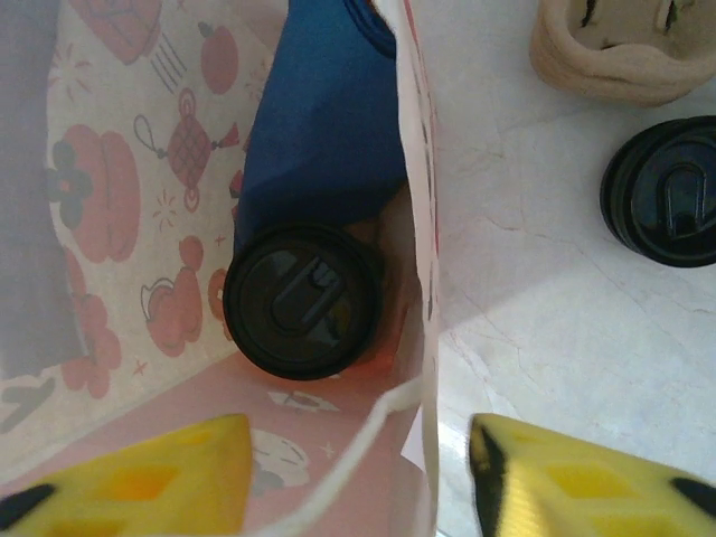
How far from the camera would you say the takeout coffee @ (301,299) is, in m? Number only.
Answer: 0.234
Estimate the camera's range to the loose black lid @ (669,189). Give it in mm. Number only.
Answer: 277
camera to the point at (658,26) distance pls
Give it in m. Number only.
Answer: 0.261
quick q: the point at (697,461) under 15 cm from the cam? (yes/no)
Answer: No.
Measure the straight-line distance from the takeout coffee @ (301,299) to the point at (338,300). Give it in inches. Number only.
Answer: 0.8
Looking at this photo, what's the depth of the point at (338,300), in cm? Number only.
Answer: 23.2
